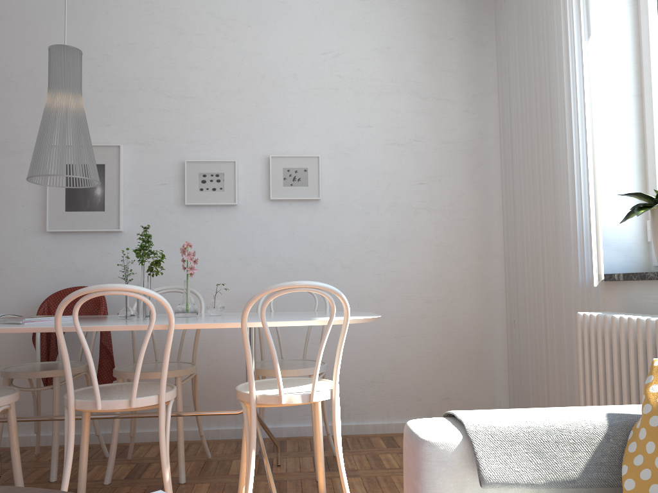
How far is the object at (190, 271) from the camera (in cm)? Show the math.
Edges: (186, 241), (185, 317)
True span ≈ 34.7 cm
Apparent span = √((186 − 185)² + (317 − 241)²) = 76 px
Focal length ≈ 570 px
Depth = focal length × true span / apparent span = 570 × 34.7 / 76 = 260.2 cm
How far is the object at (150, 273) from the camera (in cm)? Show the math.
Edges: (145, 245), (148, 317)
True span ≈ 30.3 cm
Apparent span = √((148 − 145)² + (317 − 245)²) = 72 px
Depth = focal length × true span / apparent span = 570 × 30.3 / 72 = 239.9 cm
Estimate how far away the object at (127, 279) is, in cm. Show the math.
Edges: (126, 248), (126, 319)
True span ≈ 30.6 cm
Apparent span = 319 − 248 = 71 px
Depth = focal length × true span / apparent span = 570 × 30.6 / 71 = 245.7 cm
